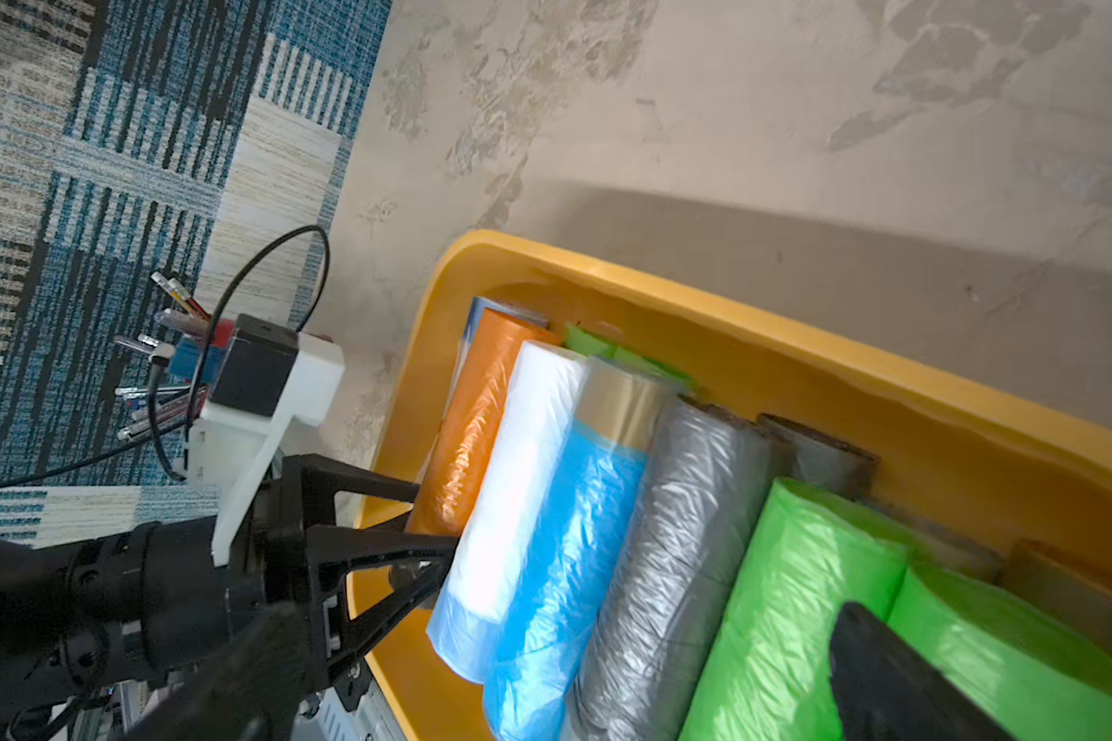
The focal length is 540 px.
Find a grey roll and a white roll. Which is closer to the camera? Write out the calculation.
Grey roll: pixel (715, 462), depth ≈ 18.0 cm
White roll: pixel (550, 372), depth ≈ 24.6 cm
Compare the depths: 18.0 < 24.6
Closer: grey roll
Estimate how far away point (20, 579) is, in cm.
18.6
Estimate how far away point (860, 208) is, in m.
0.24
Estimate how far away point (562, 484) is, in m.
0.23
